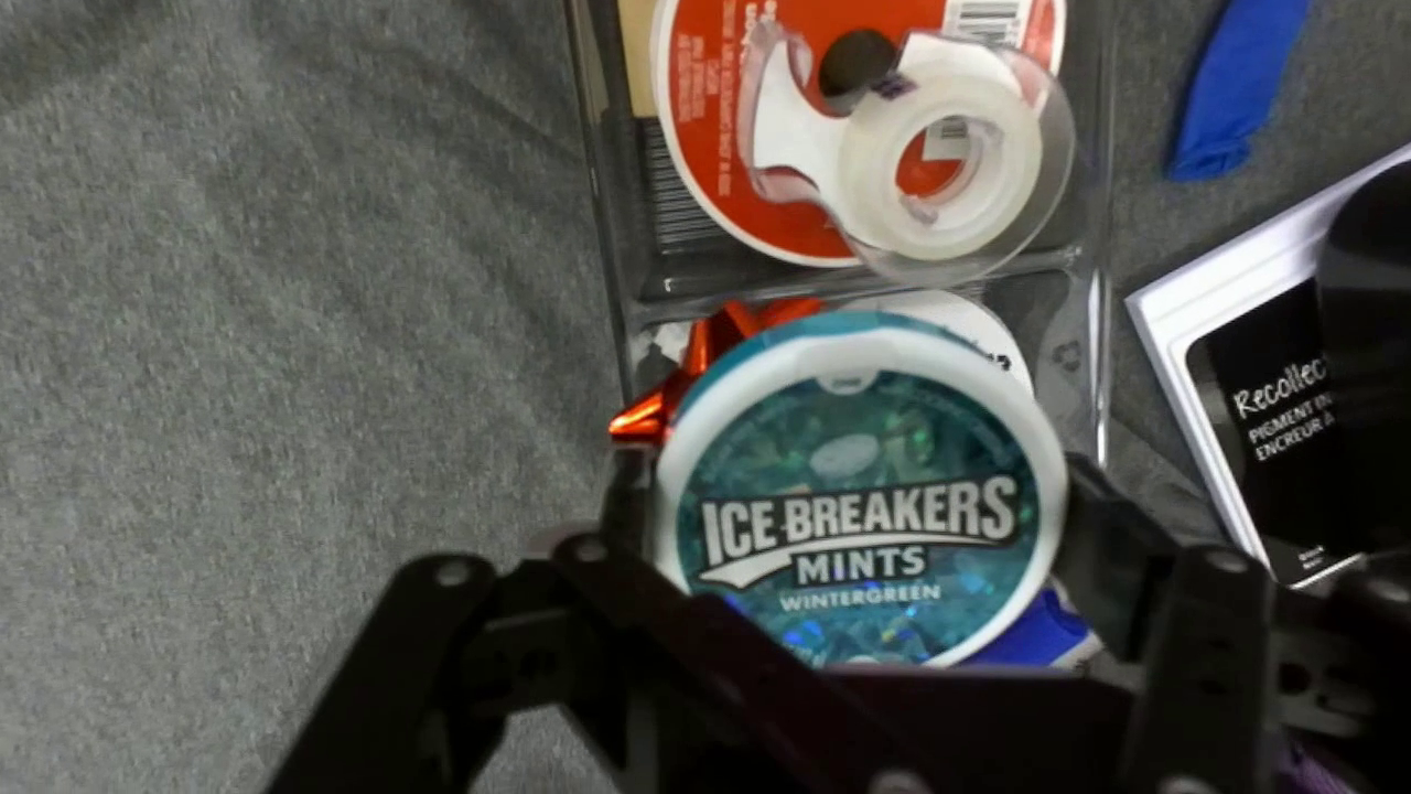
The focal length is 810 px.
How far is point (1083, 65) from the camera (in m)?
0.247
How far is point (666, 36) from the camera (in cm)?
18.7
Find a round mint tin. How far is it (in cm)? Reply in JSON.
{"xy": [864, 472], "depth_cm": 15.0}
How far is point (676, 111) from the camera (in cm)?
19.4
